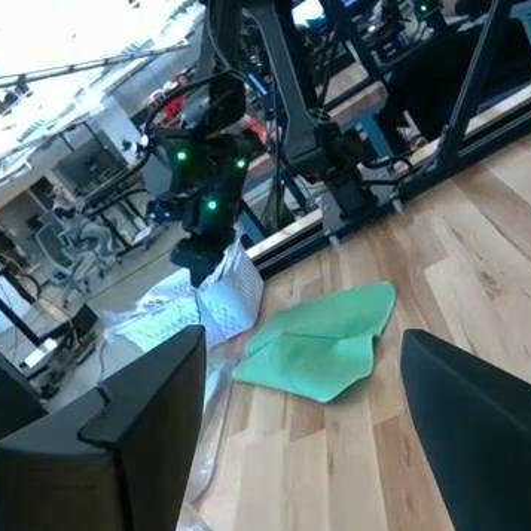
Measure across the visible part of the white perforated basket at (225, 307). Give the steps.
Physical size ≈ 20.9 cm
Edge pixels: (132, 340), (259, 276)
Size in the image = √((259 − 132)² + (340 − 276)²) = 142 px
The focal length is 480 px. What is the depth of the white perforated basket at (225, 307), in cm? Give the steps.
Depth = focal length × physical size ÷ size in the image = 480 × 20.9 ÷ 142 = 70.6 cm
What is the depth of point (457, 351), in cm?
9.1
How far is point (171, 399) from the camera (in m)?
0.073
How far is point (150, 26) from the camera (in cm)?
500.7
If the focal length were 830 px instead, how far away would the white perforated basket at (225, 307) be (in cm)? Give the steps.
Depth = focal length × physical size ÷ size in the image = 830 × 20.9 ÷ 142 = 122.2 cm
